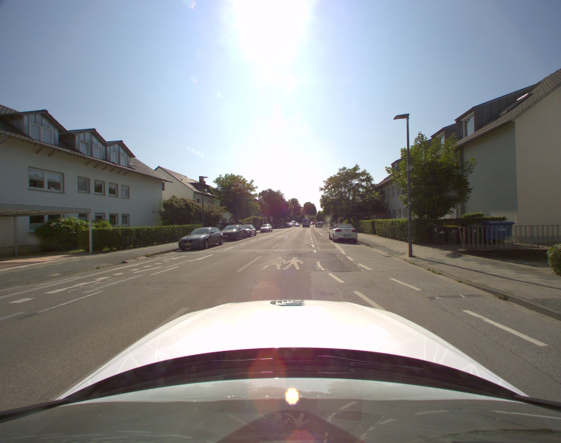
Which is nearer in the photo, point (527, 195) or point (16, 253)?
point (527, 195)

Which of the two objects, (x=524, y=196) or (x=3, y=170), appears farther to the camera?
(x=3, y=170)

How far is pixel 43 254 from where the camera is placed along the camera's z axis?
12.5 m

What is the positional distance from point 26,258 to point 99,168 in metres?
9.68

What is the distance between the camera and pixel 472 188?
14.5 m

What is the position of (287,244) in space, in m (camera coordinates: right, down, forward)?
(0.20, 1.63, 14.21)

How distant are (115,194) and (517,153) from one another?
32.0m

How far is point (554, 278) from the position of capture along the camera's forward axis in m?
4.90

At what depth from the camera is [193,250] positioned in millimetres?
13011

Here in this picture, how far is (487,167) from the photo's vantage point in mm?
13194

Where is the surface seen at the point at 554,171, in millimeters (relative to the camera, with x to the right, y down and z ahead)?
(14384, -2574, 11176)

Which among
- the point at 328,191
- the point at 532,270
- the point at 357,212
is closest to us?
the point at 532,270

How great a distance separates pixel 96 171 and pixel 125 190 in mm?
3764

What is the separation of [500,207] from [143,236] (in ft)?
76.2

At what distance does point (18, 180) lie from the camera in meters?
12.9

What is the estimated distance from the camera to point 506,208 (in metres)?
12.0

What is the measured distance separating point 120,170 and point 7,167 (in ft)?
24.1

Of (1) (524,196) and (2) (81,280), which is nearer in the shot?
(2) (81,280)

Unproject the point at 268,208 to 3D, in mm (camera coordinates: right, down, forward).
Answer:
(-4763, -3575, 64116)

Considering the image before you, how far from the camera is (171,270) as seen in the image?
23.1 ft

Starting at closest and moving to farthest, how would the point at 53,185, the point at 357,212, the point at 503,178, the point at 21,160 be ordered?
the point at 503,178 → the point at 21,160 → the point at 53,185 → the point at 357,212

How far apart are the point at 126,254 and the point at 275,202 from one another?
183 feet

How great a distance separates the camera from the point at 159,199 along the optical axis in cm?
2410
